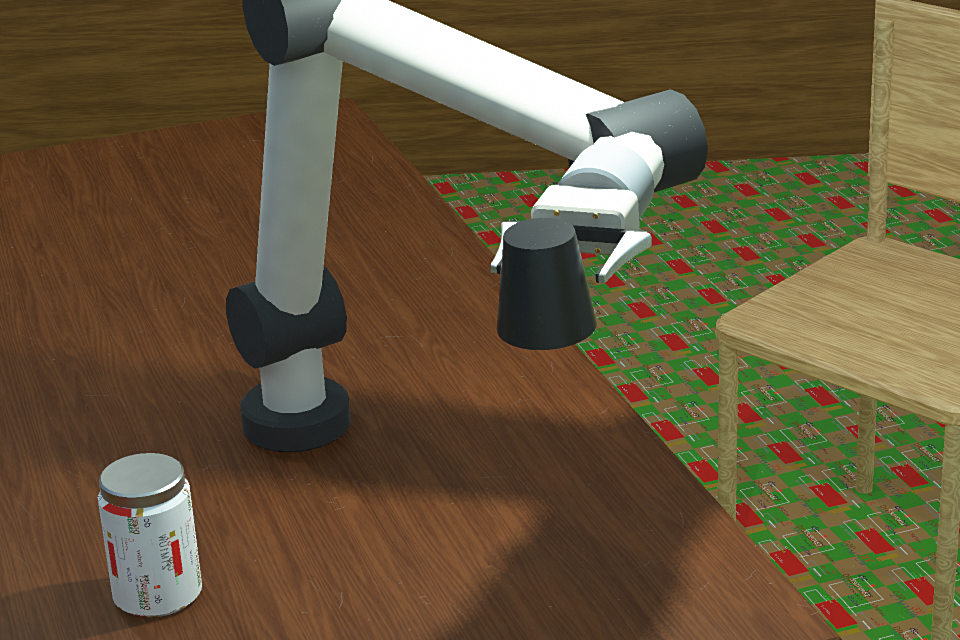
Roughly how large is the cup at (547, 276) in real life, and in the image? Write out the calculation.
True span ≈ 10.4 cm
Edges: (547, 218), (547, 349)
Span in pixels = 349 - 218 = 131 px
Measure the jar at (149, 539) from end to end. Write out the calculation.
True span ≈ 14.6 cm
Edges: (138, 454), (159, 616)
Span in pixels = √((159 - 138)² + (616 - 454)²) = 163 px
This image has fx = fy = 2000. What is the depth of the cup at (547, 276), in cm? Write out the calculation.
Depth = focal length × true span / span in pixels = 2000 × 10.4 / 131 = 158.8 cm
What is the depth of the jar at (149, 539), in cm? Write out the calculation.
Depth = focal length × true span / span in pixels = 2000 × 14.6 / 163 = 179.1 cm
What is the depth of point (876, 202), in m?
3.110
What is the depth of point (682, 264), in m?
4.182
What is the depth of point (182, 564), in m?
1.793
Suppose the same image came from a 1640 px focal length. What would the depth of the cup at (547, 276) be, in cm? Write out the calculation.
Depth = focal length × true span / span in pixels = 1640 × 10.4 / 131 = 130.2 cm
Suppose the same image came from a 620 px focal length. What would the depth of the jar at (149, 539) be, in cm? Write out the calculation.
Depth = focal length × true span / span in pixels = 620 × 14.6 / 163 = 55.5 cm
